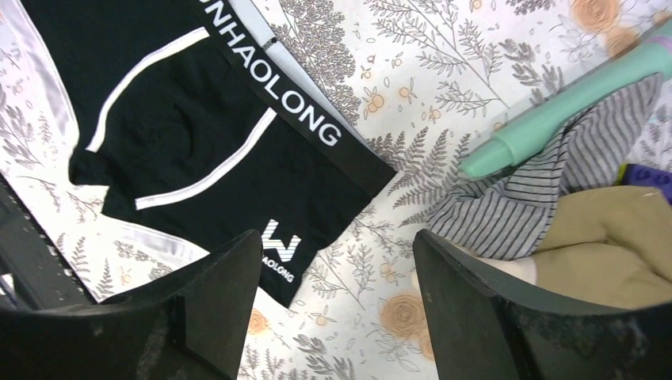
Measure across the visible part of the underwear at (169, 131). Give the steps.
True size ≈ 18.8 cm
Edges: (105, 196), (258, 43)
Size in the image = √((258 − 105)² + (196 − 43)²) = 216 px
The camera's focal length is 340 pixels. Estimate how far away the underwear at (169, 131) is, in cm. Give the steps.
Distance from the camera = focal length × true size ÷ size in the image = 340 × 18.8 ÷ 216 = 29.6 cm
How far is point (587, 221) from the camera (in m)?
0.275
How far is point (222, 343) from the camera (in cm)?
10.1
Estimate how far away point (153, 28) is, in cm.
29.8
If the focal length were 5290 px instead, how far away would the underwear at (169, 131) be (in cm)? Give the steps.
Distance from the camera = focal length × true size ÷ size in the image = 5290 × 18.8 ÷ 216 = 460.4 cm
